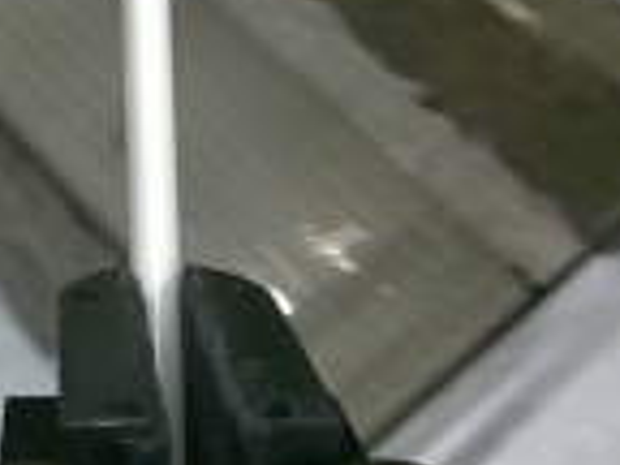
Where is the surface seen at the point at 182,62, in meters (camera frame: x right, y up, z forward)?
(-0.047, 0.063, 0.347)

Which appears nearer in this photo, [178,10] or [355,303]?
[355,303]

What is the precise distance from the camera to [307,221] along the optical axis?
322mm

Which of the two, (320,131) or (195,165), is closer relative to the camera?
(195,165)

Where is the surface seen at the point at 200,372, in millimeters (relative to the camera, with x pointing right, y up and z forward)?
(-11, -14, 91)

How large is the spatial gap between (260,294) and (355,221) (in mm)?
229

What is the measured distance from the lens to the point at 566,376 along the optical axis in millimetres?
320

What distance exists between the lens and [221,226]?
0.31 metres

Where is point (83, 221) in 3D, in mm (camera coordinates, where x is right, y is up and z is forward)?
(-51, 3, 207)

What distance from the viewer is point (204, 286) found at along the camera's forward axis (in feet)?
0.33

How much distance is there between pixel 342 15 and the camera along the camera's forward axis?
339 mm

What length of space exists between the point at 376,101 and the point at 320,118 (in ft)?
0.07

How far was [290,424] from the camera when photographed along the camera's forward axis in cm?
7.6

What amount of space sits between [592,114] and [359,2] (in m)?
0.09

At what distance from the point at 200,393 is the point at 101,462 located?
1.7 centimetres

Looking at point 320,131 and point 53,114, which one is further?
point 320,131

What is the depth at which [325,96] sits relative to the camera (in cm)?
35.7

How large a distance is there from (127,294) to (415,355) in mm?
215

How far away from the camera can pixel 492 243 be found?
339 mm

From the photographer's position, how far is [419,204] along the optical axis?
0.34 m

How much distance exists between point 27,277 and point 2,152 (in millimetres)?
42
